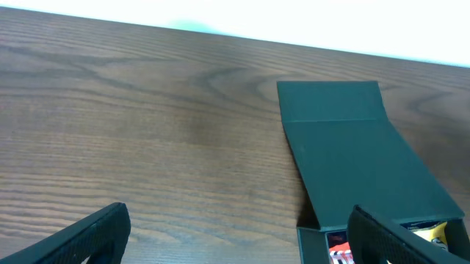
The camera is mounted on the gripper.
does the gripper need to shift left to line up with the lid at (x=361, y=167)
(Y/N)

N

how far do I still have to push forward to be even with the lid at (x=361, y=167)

21.8 cm forward.

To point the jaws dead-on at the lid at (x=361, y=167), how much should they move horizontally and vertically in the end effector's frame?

18.3 cm right, then 12.6 cm down.

